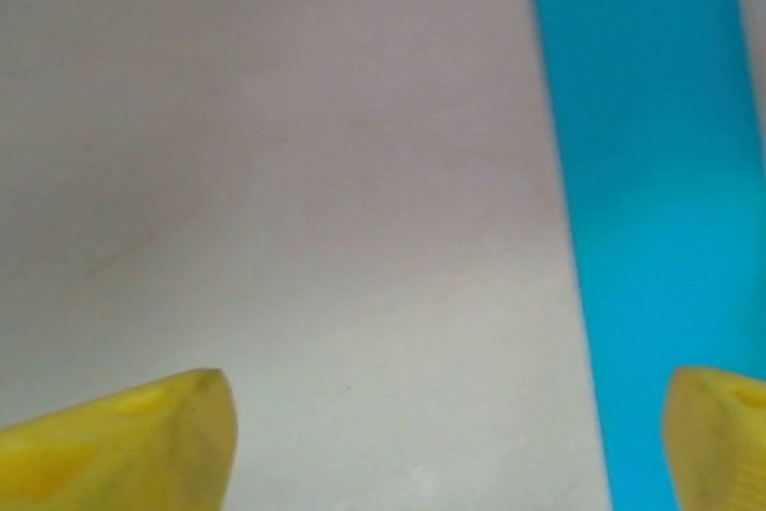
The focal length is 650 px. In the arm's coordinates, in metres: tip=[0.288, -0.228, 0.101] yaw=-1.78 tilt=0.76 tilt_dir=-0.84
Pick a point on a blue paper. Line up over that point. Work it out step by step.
Blue paper: at (639, 25)
Spot straight below the gripper: (287, 337)
Error right in the image ~ 0.126 m
Error up in the image ~ 0.101 m
Image right, in the arm's axes = (cos(yaw), sin(yaw)) = (cos(-1.78), sin(-1.78)) = (-0.208, -0.978)
Image up, in the arm's axes = (-sin(yaw), cos(yaw)) = (0.978, -0.208)
Move = error right * image right + error up * image up = 0.126 * (-0.208, -0.978) + 0.101 * (0.978, -0.208) = (0.073, -0.144) m
New position = tip + move = (0.288, -0.228) + (0.073, -0.144) = (0.361, -0.372) m
Length of the move = sqrt(0.073**2 + (-0.144)**2) = 0.161 m
Lined up before the move (within 0.02 m)? 0.161 >= 0.02, so no
